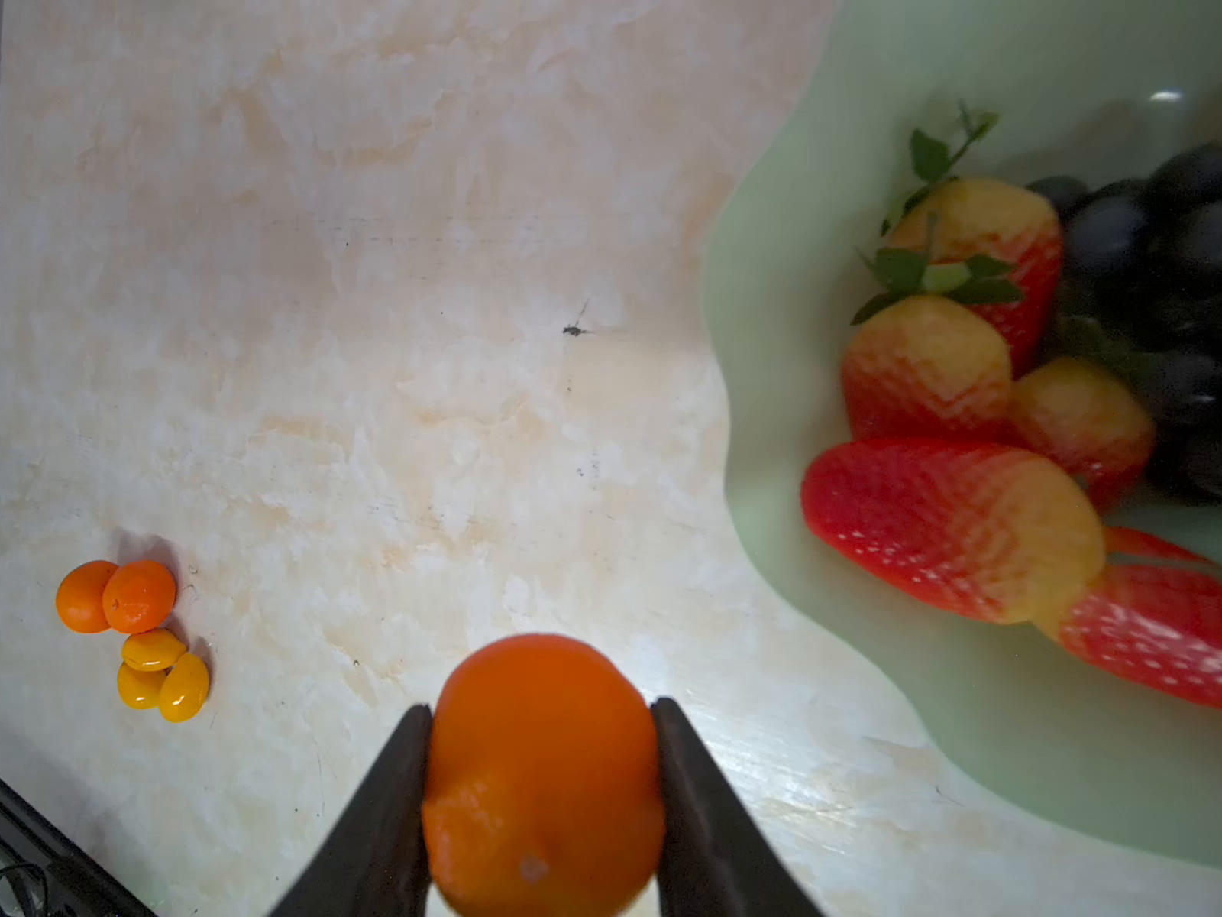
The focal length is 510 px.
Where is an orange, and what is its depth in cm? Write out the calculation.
Location: (544, 810)
Opposite edges: (427, 775), (658, 775)
Size in pixels = 658 − 427 = 231 px
True size ≈ 3.4 cm
Depth = focal length × true size / size in pixels = 510 × 3.4 / 231 = 7.5 cm
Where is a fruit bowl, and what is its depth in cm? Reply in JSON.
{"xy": [1115, 84], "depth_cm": 14.9}
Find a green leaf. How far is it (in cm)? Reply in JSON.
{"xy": [926, 150], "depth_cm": 14.6}
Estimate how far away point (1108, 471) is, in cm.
13.4
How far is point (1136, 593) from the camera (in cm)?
11.4
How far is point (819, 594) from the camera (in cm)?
14.0
